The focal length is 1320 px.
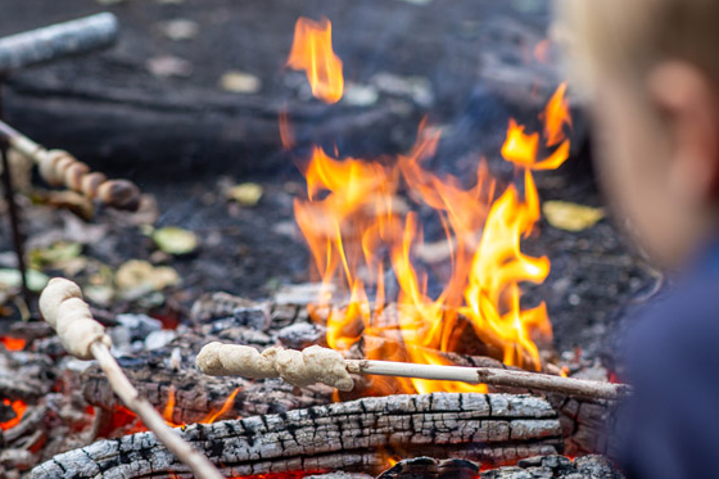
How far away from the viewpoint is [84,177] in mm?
2543

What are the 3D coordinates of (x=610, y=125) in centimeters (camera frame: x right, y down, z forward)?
(20, -9, 104)

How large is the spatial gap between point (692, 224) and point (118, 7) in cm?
525

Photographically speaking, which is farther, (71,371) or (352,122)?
(352,122)

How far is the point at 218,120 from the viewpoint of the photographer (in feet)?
15.2

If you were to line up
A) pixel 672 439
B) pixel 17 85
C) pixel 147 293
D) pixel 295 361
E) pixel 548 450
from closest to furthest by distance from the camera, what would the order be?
pixel 672 439 < pixel 295 361 < pixel 548 450 < pixel 147 293 < pixel 17 85

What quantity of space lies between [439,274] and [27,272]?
3.89 feet

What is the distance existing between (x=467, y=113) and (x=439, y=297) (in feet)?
4.66

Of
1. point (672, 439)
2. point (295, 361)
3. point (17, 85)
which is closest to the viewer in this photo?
point (672, 439)

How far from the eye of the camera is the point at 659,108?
967 mm

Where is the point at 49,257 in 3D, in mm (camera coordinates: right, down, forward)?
(-940, 56, 4052)

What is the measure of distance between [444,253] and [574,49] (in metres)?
2.94

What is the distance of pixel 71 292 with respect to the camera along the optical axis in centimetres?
205

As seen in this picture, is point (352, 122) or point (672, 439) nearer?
point (672, 439)

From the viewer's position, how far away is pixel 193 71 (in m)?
5.27

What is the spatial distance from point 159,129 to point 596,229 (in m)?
1.52

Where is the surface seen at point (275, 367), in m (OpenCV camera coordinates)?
(-0.14, 0.21, 2.19)

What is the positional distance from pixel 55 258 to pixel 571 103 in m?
1.69

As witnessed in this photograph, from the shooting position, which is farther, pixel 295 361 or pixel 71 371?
pixel 71 371

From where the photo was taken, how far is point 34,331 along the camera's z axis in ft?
11.1

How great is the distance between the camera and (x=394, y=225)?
13.3ft

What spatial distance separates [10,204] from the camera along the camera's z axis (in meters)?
3.38

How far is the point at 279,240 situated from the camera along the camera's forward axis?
13.8 ft
